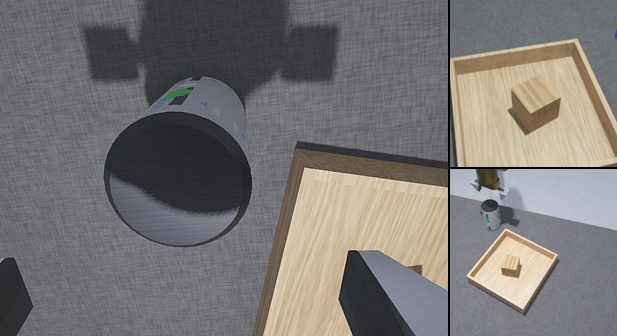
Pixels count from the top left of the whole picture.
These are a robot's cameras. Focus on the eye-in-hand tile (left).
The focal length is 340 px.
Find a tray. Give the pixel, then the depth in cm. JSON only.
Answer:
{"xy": [345, 230], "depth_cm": 28.8}

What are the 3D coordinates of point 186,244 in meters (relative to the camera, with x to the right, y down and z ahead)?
(-0.018, 0.036, 0.156)

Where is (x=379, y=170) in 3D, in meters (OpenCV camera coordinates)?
(0.112, 0.002, 0.242)

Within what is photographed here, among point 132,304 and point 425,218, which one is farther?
point 132,304

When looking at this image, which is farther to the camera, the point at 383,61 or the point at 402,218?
the point at 402,218

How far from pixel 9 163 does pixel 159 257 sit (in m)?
0.149

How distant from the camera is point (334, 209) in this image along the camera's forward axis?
0.922ft

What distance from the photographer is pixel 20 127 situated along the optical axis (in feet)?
0.872

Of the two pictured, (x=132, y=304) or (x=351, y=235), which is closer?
(x=351, y=235)

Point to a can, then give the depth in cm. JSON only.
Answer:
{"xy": [183, 165], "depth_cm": 14.1}

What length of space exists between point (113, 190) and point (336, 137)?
0.180 metres

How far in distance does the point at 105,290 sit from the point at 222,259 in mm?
120

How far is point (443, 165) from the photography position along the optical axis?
266 millimetres

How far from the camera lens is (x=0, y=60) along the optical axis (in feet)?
0.809

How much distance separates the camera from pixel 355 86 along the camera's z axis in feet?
0.805

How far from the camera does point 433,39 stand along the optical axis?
0.760 feet

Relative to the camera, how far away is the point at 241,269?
311 mm

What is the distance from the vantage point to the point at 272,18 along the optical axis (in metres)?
0.230

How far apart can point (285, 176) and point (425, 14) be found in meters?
0.148
